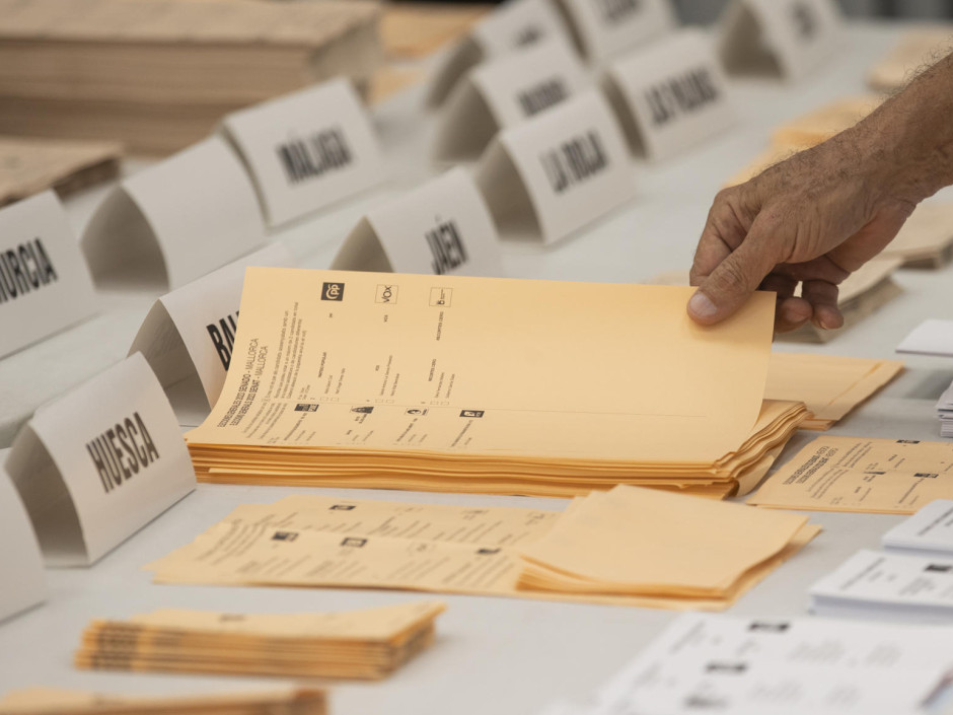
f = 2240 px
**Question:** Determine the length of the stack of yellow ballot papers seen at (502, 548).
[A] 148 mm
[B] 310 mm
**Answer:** B

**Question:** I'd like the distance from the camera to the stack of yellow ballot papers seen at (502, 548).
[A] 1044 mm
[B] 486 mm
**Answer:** A

